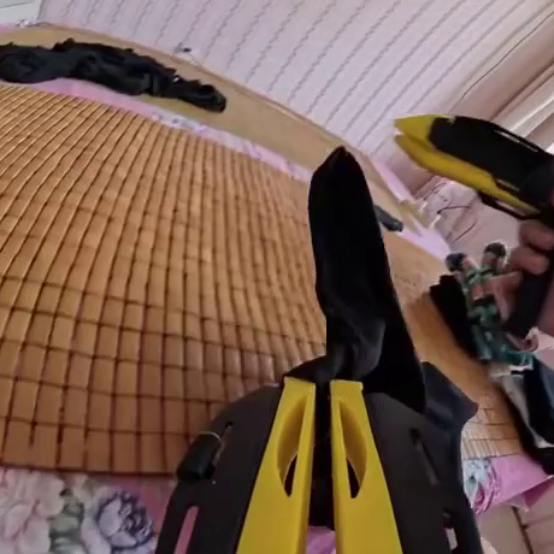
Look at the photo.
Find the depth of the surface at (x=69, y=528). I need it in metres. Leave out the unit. 0.178
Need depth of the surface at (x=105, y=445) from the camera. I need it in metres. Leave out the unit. 0.234
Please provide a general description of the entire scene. A gripper with yellow and black jaws is holding a piece of black fabric above a brown mat made of small tiles, which lies over floral bedding. Another dark garment lies at the far side, and a hand on the right holds a second yellow and black gripper. A pale wall with a striped pattern is visible in the background.
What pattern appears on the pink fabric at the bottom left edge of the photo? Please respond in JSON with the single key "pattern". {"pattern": "floral"}
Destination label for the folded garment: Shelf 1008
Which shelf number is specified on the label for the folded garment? Shelf 1008
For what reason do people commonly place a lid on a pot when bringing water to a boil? A lid traps heat, so the water boils more quickly.
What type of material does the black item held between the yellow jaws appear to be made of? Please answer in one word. Fabric
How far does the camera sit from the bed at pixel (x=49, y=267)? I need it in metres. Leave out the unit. 0.333
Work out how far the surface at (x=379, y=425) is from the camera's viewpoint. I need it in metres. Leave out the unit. 0.086
